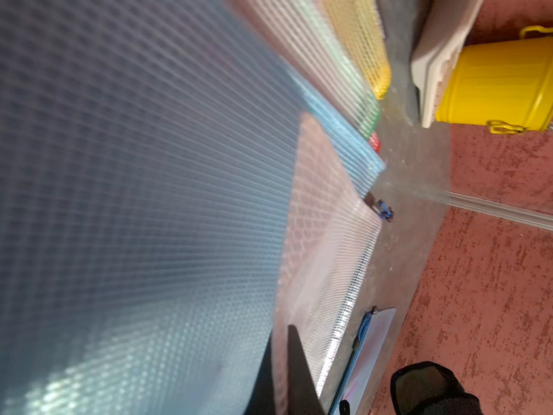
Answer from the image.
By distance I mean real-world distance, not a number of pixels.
The vector from point (341, 284) to point (500, 319) has a length of 0.747 meters.
Along the camera's viewing axis, point (105, 122) is 0.062 meters out.
The difference in camera distance, point (430, 356) minus point (341, 284), is 0.479 meters.
In this image, the depth of point (150, 130) is roughly 0.069 meters.
Point (137, 66) has a depth from the camera of 0.063 meters.
Looking through the camera, point (500, 319) is about 0.644 meters away.
From the lens, point (209, 20) is about 0.071 meters away.
